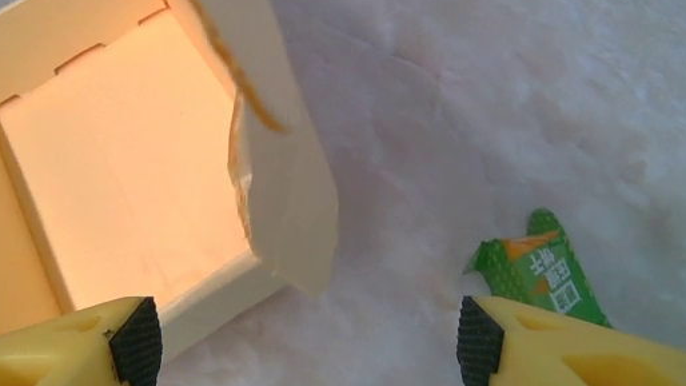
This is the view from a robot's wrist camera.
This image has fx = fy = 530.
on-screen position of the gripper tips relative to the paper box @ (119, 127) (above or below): below
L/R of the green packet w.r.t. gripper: right
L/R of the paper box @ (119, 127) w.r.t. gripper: left
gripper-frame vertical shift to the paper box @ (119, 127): 0.034 m down
